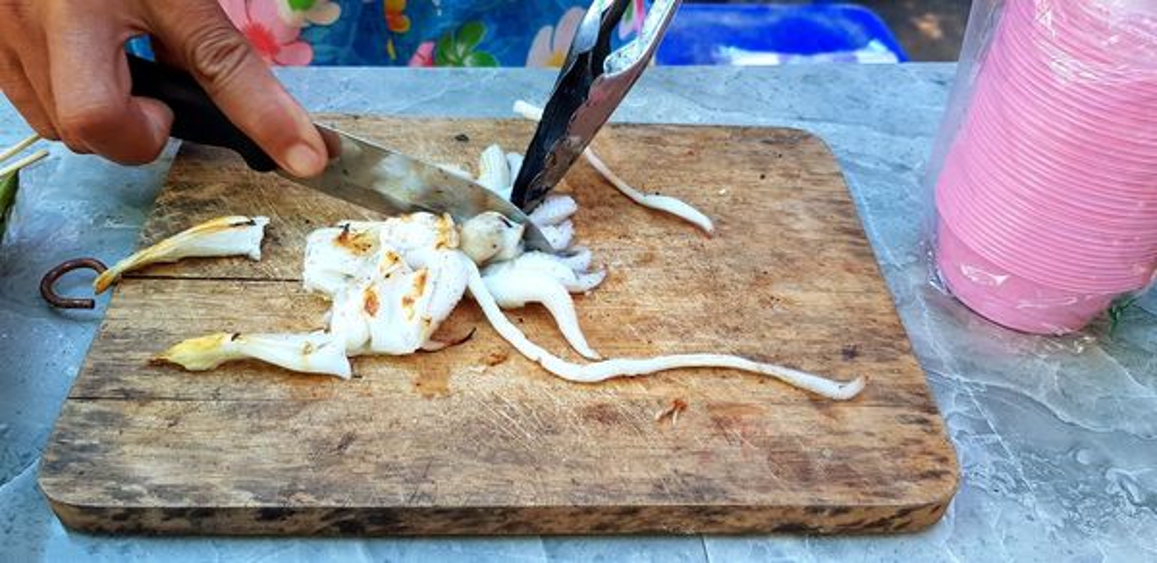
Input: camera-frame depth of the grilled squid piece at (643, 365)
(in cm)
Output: Approximately 76.6 centimeters.
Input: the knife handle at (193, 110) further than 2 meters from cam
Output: No.
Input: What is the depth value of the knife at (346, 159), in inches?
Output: Somewhere near 31.6 inches.
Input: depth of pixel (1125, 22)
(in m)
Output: The depth is 0.716 meters.
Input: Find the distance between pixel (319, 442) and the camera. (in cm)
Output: 72.6 centimeters from the camera.
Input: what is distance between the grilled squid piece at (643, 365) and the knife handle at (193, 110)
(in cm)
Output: Looks like 24.4 centimeters.
